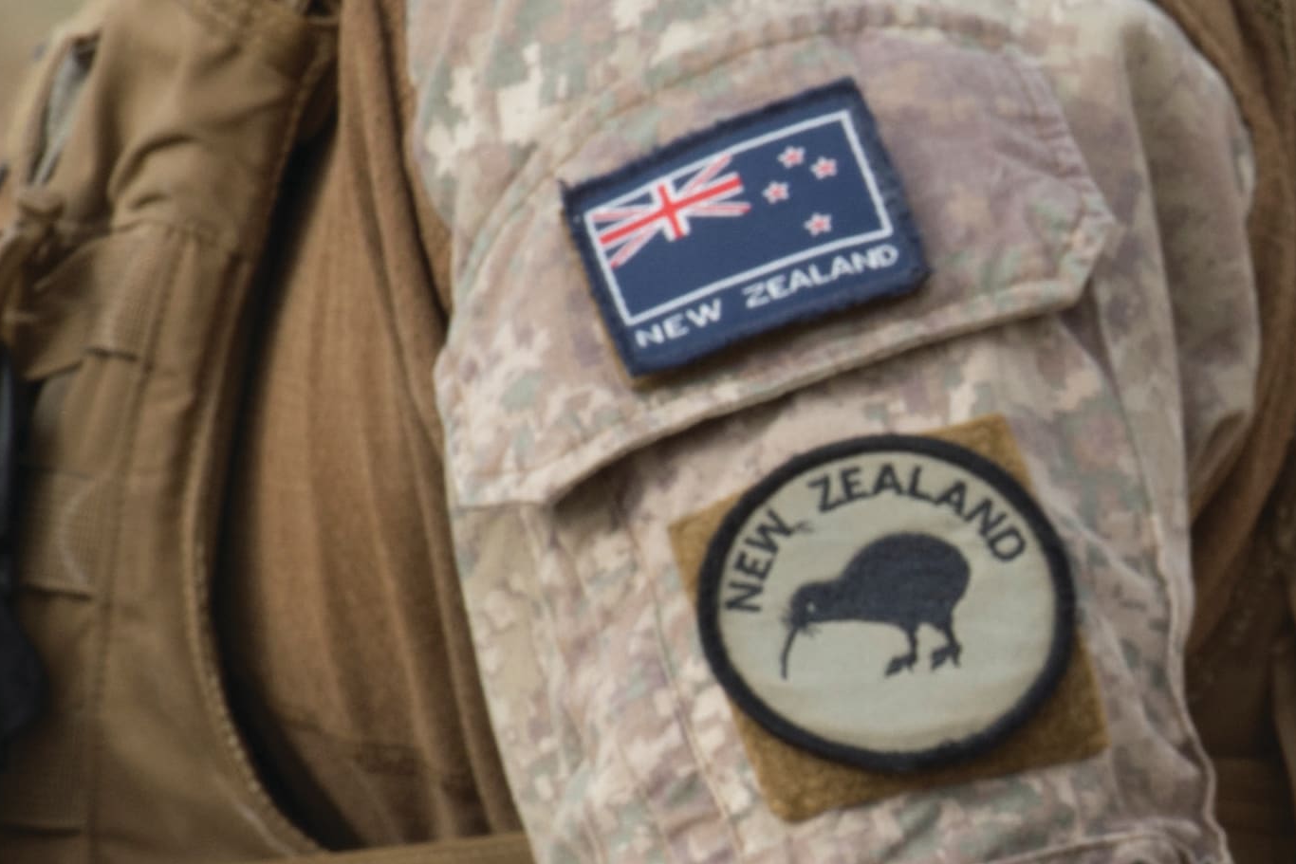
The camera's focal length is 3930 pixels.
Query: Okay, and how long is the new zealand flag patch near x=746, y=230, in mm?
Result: 73
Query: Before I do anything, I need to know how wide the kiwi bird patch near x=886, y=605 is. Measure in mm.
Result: 83
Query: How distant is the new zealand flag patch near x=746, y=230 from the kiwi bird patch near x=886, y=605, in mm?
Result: 91
